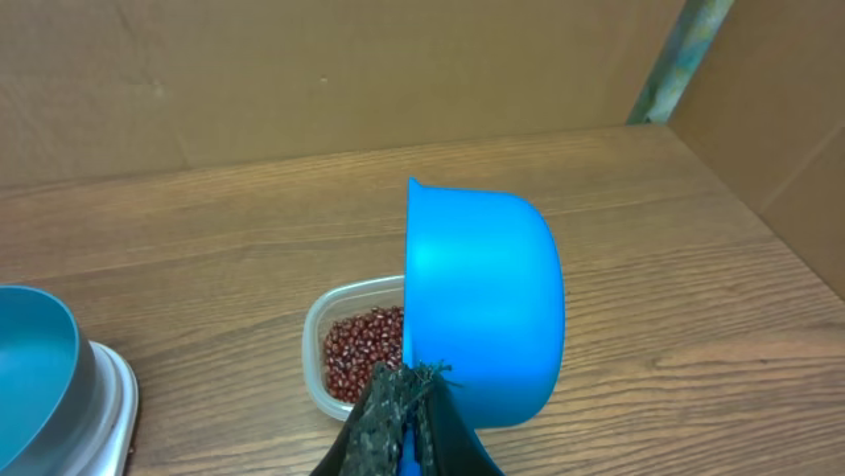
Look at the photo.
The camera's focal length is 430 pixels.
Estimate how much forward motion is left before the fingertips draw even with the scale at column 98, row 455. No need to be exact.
approx. 6 inches
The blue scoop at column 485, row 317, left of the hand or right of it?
right
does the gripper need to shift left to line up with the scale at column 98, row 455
yes
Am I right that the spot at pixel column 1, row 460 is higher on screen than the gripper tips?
no
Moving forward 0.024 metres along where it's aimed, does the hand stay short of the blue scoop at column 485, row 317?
no
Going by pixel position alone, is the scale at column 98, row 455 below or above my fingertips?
below
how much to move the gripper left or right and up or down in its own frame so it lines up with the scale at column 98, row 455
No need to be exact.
left 10 inches / down 8 inches
